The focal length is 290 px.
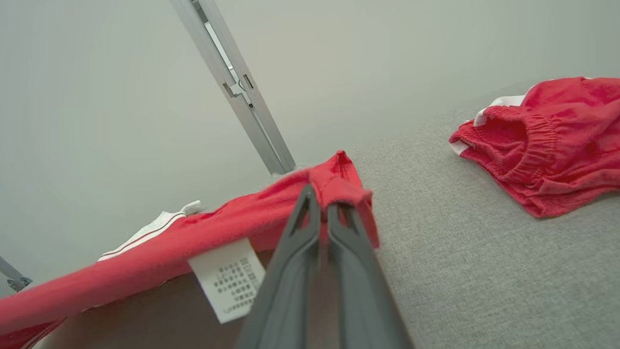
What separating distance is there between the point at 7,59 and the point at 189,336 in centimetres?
82.3

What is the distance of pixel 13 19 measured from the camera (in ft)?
1.988

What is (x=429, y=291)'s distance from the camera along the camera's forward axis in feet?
0.673

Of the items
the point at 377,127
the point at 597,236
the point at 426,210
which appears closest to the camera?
the point at 597,236

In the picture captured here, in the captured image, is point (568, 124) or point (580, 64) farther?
point (580, 64)

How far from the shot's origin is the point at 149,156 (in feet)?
2.521

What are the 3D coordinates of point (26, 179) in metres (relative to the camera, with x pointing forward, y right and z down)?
(0.802, -0.794, 0.014)

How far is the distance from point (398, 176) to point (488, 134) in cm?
9.8

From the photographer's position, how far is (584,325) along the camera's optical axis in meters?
0.154

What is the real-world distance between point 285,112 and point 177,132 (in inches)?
11.06

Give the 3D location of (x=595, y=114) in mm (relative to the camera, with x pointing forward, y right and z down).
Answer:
(197, 204, -43)

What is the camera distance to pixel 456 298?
0.637 feet

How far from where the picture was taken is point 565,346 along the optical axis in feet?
0.494

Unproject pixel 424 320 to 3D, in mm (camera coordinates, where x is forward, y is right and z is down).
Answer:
(192, 75, 95)

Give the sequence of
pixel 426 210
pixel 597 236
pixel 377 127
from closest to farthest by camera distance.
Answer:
1. pixel 597 236
2. pixel 426 210
3. pixel 377 127

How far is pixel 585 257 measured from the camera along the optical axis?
0.590 feet

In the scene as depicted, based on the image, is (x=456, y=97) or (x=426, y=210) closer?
(x=426, y=210)

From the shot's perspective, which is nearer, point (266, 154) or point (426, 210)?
point (426, 210)

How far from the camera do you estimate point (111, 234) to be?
89.6cm

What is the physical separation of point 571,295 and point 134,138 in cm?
85.1

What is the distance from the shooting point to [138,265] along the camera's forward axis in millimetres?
115

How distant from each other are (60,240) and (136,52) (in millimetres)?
678

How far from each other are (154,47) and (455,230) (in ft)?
2.289
